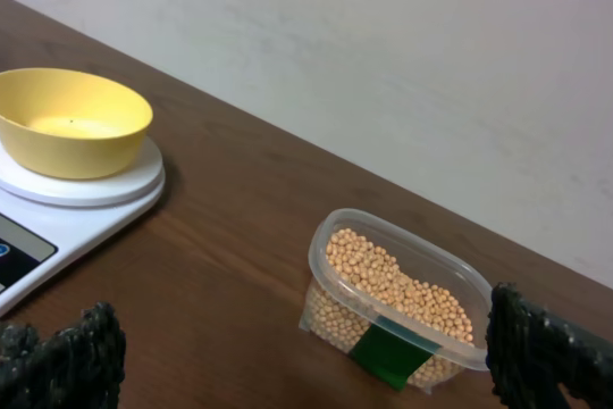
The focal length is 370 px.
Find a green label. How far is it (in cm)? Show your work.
Position in the image: (385, 353)
Opposite edges: (367, 329), (416, 369)
Size in the image = sqrt((416 - 367)^2 + (369 - 329)^2) = 63 px
Physical size: about 4.5 cm
Depth = focal length * physical size / size in the image = 370 * 4.5 / 63 = 26.4 cm
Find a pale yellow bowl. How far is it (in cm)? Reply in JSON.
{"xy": [69, 118], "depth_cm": 33.8}
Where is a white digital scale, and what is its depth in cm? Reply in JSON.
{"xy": [22, 220], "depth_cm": 26.1}
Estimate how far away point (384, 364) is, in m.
0.274
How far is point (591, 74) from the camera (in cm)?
46.7
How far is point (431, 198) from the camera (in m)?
0.602
